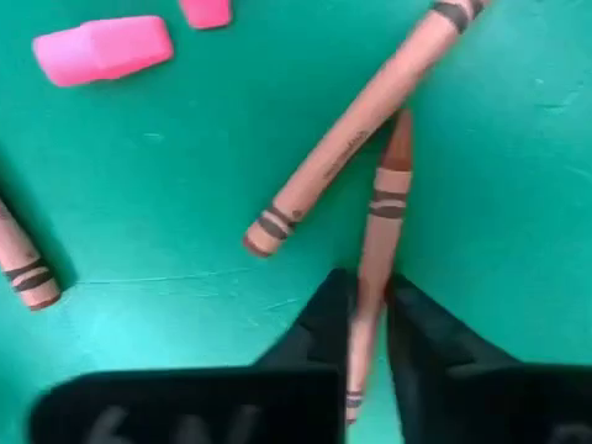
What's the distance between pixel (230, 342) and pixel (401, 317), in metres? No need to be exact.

0.06 metres.

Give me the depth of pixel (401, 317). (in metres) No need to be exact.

0.08 metres.

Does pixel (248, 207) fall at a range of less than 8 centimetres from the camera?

No.

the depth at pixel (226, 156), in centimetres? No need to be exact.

10 centimetres.

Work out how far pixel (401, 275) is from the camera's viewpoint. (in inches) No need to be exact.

4 inches.

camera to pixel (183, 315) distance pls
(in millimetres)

115 millimetres.

